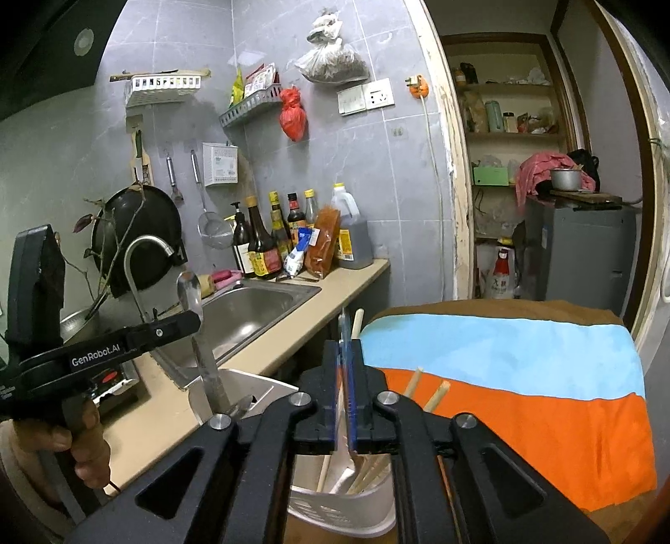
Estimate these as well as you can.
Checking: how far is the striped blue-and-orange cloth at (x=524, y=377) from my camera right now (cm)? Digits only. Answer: 25.8
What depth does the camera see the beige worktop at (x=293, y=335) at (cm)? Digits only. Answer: 48.5
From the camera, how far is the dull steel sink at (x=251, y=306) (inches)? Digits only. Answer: 31.4
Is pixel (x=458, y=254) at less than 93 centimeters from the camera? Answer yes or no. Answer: yes
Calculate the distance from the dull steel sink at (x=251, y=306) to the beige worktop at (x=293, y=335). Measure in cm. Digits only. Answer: 36.7
